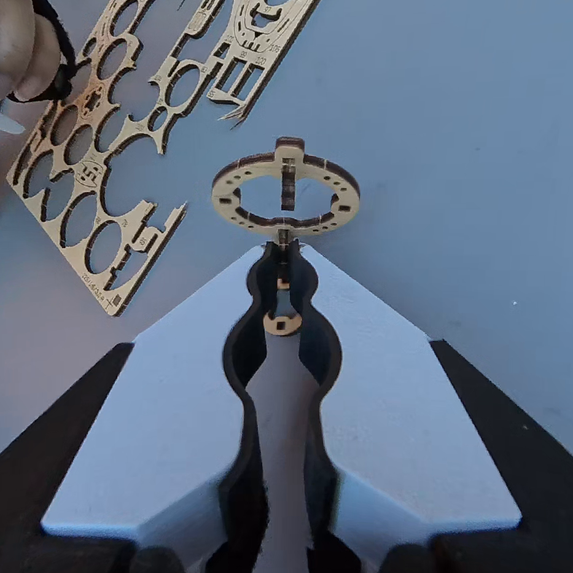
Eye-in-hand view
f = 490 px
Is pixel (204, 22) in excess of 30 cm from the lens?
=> no
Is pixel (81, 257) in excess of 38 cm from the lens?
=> no
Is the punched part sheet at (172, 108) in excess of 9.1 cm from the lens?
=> yes
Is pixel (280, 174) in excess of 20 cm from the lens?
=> no
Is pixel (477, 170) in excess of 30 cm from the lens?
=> no
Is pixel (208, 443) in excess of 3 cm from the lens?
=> yes
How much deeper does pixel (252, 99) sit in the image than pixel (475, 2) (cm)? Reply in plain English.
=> About 4.5 cm further away.
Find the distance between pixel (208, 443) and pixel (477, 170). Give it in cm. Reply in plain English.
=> Around 10.8 cm, point to point.
